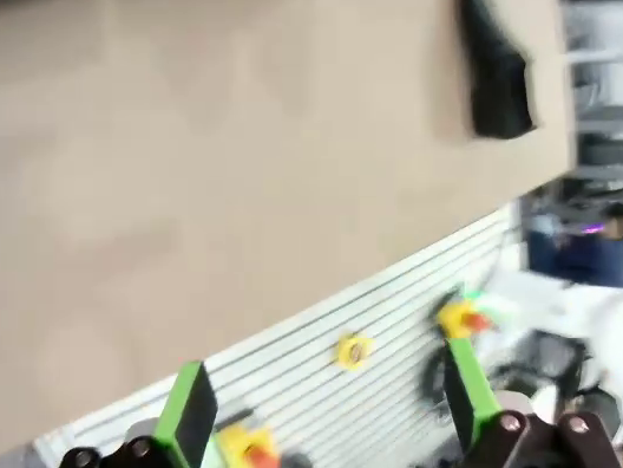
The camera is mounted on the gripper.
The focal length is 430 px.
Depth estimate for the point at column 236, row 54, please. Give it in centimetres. It's roughly 39 cm from the lens.
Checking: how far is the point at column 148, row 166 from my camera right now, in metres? Roughly 0.37 m from the viewpoint.
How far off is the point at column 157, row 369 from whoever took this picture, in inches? Approximately 15 in.
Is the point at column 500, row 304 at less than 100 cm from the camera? Yes
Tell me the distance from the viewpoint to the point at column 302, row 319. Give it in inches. 26 in, roughly.
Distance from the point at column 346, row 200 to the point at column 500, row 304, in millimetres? Looks like 558 mm.
